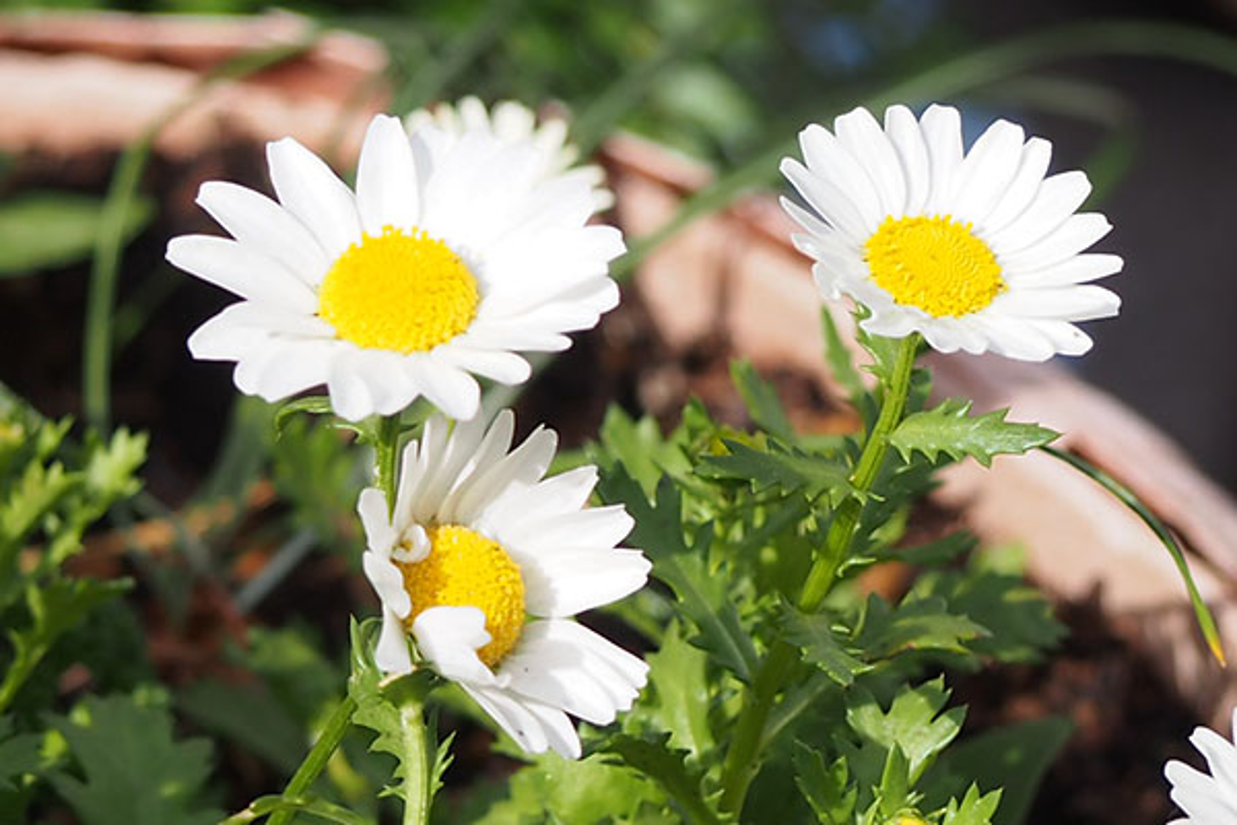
Of the white daisy flower at (398, 269) and the point at (1137, 698), the shallower in depth is the white daisy flower at (398, 269).
Along the camera's viewing axis, the yellow disc floret at (398, 293) is 19 cm out.
A straight line from the white daisy flower at (398, 269) to the point at (351, 353) would be 1 cm long.
From the lens, the point at (567, 681) is about 20 cm away.
